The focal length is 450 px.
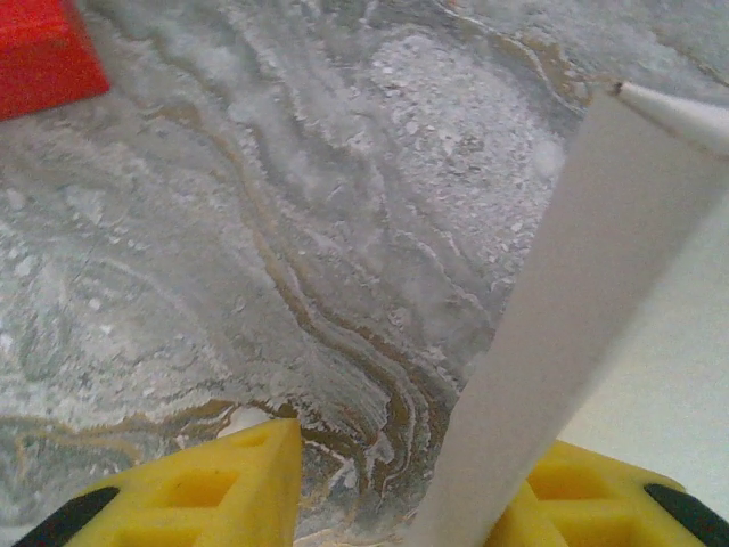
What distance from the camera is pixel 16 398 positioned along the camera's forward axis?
10.7 centimetres

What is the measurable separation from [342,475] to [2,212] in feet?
0.363

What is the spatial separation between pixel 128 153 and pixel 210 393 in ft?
0.220

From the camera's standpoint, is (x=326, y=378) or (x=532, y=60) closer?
(x=326, y=378)

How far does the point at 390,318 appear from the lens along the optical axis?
131mm

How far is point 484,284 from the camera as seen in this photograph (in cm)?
14.0

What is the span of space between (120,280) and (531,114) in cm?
13.5

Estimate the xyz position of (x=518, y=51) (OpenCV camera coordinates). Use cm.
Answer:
(5.0, -7.5, 14.9)

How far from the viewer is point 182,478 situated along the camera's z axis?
70 millimetres

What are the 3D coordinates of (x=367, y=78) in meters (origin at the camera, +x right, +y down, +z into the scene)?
(-0.001, -0.059, 0.135)

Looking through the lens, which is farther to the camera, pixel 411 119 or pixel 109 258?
pixel 411 119

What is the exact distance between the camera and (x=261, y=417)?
0.121 meters

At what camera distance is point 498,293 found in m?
0.140

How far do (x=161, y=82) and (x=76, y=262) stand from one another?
2.08 inches

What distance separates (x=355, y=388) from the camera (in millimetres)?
127

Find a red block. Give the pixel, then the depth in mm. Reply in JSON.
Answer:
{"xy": [41, 56], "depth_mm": 94}

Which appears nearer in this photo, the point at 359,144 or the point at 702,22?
the point at 359,144

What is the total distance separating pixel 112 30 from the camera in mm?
118
